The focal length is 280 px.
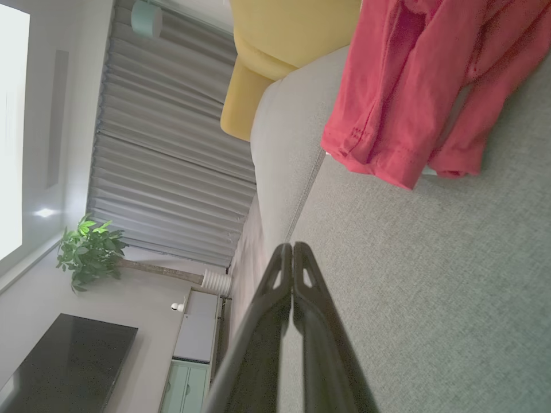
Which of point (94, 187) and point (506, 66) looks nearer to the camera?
point (506, 66)

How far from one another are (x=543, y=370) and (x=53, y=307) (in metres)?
3.768

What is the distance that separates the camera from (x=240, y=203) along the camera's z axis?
4088mm

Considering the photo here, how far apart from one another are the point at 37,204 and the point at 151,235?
4.393 feet

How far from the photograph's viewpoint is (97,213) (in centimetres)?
399.3

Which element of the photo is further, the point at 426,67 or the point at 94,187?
the point at 94,187

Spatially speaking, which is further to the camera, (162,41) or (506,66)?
(162,41)

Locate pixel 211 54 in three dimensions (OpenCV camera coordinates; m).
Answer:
(-0.738, -1.753, 3.431)

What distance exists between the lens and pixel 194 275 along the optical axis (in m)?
3.631

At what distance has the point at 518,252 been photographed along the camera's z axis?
0.122m

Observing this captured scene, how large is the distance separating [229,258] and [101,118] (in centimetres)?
248.5

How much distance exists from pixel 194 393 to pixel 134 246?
2.667 m

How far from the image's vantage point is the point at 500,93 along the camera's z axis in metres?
0.140

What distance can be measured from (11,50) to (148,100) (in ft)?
4.419

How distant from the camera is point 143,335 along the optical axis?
2835mm

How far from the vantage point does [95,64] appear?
3.333 metres

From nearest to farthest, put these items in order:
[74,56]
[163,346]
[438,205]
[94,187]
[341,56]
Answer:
1. [438,205]
2. [341,56]
3. [163,346]
4. [74,56]
5. [94,187]

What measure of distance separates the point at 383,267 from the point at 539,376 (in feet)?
0.352

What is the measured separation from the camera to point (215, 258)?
4.392 meters

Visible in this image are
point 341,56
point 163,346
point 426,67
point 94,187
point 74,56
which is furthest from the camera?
point 94,187

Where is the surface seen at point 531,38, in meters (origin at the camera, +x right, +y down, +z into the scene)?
(0.130, -0.086, 0.137)

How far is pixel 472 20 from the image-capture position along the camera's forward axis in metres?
0.137

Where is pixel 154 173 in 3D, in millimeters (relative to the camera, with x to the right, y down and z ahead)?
(-1601, -432, 3868)
